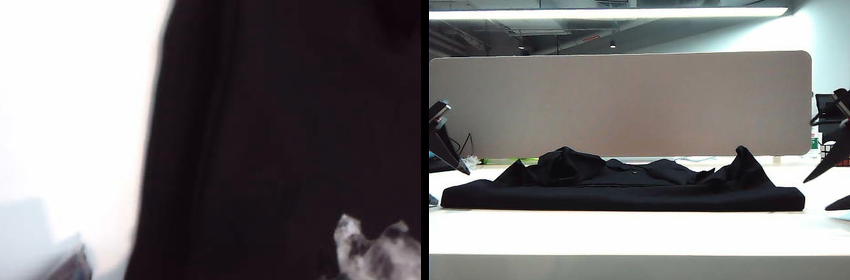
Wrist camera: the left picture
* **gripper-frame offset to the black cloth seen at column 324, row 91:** Right 43 millimeters; up 1 millimeter; forward 86 millimeters
